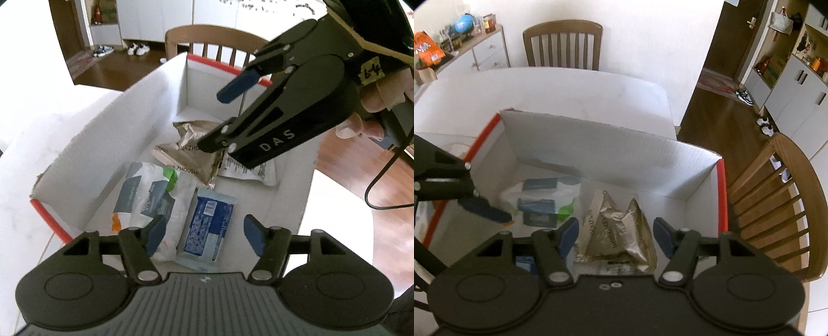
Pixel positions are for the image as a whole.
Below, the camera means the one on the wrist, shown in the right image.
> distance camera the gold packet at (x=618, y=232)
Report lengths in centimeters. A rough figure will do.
20cm
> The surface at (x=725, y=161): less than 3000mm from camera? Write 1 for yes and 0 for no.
1
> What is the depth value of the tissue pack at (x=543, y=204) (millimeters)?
206mm
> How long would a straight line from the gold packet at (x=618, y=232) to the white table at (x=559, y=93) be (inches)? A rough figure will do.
14in
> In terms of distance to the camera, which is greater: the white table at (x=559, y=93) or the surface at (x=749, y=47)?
the surface at (x=749, y=47)
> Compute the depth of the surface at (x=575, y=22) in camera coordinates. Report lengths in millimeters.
775mm
